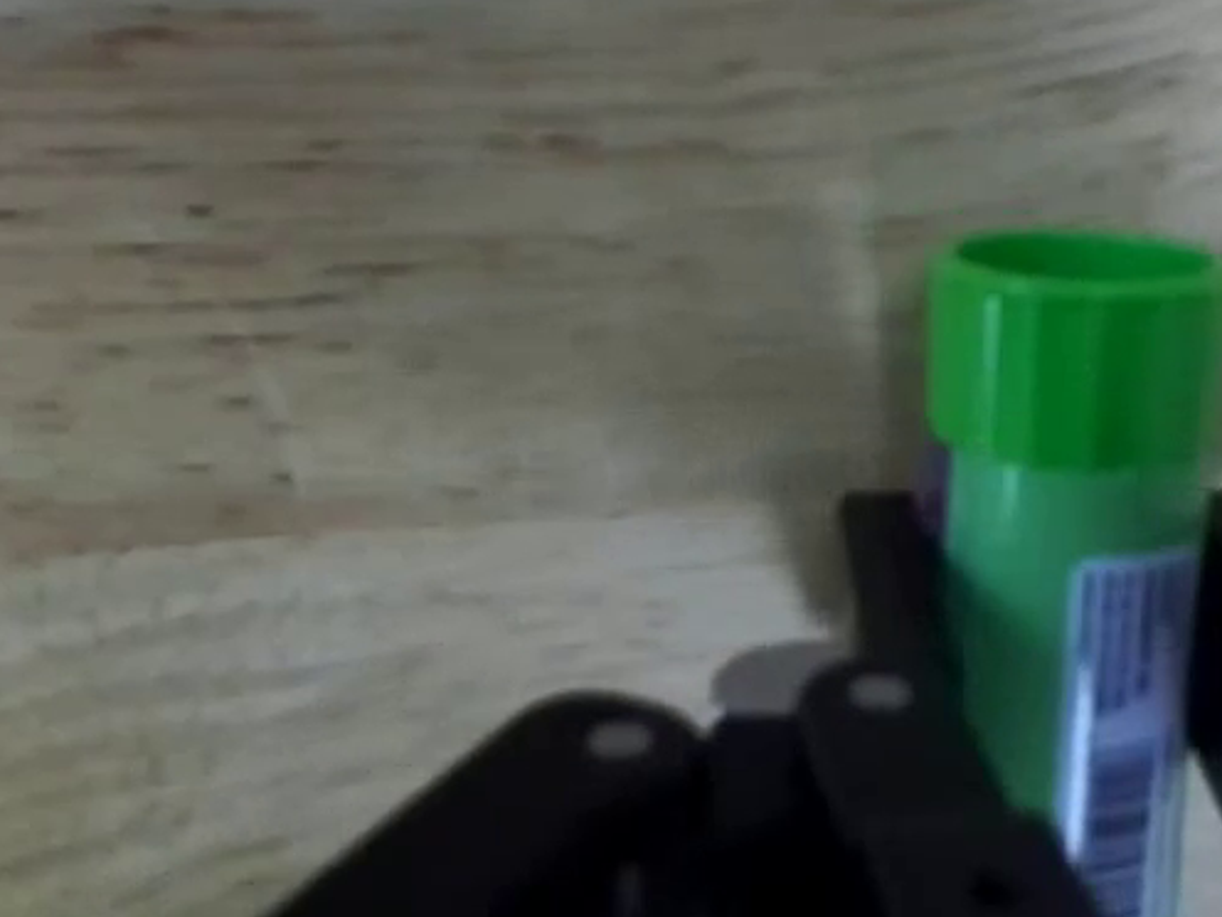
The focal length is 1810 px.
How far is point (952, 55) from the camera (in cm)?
16.4
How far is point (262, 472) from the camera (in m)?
0.173
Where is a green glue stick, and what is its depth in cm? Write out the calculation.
Pixel: (1082, 321)
Edge pixels: (946, 591), (1191, 617)
Apparent size = √((1191 - 946)² + (617 - 591)²) = 246 px
True size ≈ 2.1 cm
Depth = focal length × true size / apparent size = 1810 × 2.1 / 246 = 15.5 cm
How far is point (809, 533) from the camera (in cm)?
17.7
